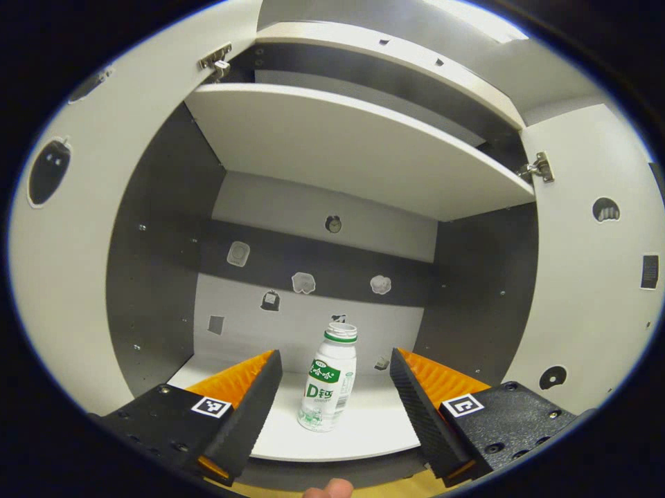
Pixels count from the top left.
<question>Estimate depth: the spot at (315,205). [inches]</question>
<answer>16.4 inches</answer>
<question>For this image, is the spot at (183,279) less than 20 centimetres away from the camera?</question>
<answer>no</answer>
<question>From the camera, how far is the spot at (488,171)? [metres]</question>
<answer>0.214 metres</answer>
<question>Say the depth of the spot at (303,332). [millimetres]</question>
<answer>406 millimetres</answer>
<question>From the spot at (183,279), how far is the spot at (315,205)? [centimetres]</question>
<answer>28.5 centimetres</answer>
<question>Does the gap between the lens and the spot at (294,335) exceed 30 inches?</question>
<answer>no</answer>
